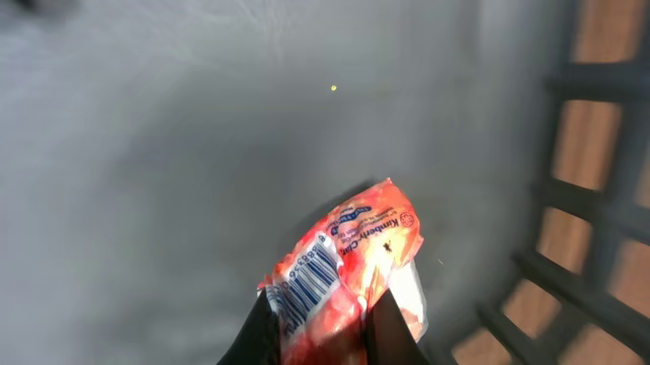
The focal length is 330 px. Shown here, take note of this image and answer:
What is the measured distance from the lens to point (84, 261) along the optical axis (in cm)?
9.5

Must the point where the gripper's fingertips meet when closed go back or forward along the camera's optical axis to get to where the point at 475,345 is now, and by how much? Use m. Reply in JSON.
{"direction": "forward", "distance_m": 0.022}

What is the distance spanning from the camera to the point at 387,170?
0.351ft

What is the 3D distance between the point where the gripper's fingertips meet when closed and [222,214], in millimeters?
39

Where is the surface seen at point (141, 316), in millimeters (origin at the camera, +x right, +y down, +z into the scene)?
(-59, 43, 105)

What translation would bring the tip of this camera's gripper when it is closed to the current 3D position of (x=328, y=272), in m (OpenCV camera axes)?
(0.002, -0.014, -0.022)

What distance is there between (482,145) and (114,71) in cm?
10.9

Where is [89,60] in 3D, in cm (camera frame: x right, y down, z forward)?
(-5.7, -3.0, 7.9)

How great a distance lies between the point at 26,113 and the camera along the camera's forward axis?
7.9cm

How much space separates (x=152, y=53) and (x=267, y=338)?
0.072 m

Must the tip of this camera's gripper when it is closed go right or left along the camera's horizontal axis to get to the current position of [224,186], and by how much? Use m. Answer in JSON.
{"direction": "left", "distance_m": 0.029}

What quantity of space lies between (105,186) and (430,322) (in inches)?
4.70

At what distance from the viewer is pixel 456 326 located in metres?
0.123

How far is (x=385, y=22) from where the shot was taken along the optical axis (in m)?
0.091

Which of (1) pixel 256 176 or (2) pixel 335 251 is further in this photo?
(1) pixel 256 176

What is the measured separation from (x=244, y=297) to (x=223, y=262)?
1.5 centimetres

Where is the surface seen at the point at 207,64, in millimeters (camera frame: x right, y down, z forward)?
(-30, -31, 85)

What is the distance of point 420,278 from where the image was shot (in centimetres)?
12.5

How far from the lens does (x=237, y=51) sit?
85 mm

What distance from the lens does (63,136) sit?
0.083 meters

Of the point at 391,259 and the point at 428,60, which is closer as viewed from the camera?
the point at 391,259

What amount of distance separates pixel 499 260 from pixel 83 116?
13.8cm

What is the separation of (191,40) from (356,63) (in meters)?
0.044

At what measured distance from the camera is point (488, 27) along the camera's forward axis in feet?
0.317
